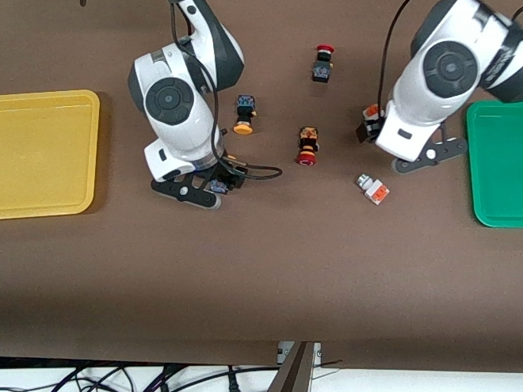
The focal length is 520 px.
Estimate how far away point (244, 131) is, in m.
1.088
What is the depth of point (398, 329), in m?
0.975
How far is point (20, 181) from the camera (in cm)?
106.1
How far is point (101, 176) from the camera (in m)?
1.067
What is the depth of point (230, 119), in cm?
110.7
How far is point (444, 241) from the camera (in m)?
1.026
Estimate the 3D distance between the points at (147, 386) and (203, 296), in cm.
17.7
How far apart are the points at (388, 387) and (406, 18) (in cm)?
76.6
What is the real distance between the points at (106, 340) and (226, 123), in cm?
47.3
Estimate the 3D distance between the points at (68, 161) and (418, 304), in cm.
76.5
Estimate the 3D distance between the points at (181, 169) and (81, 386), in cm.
46.0
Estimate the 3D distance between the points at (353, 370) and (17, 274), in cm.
67.2
